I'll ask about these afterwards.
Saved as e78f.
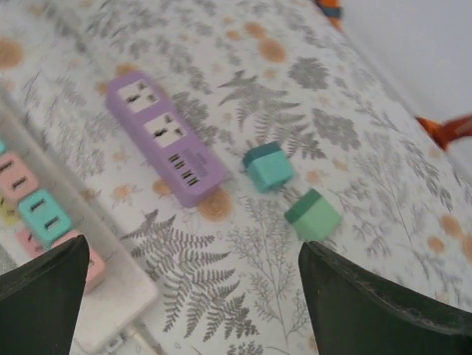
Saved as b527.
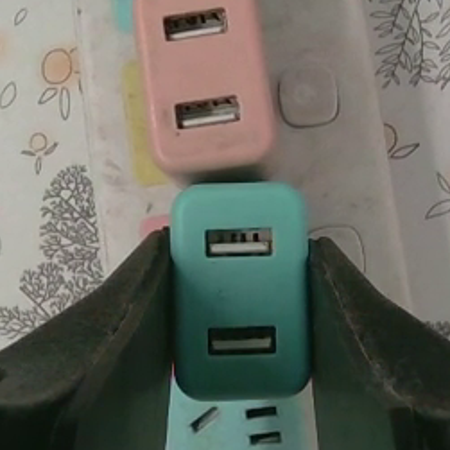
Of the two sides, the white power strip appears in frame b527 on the right.
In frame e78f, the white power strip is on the left.
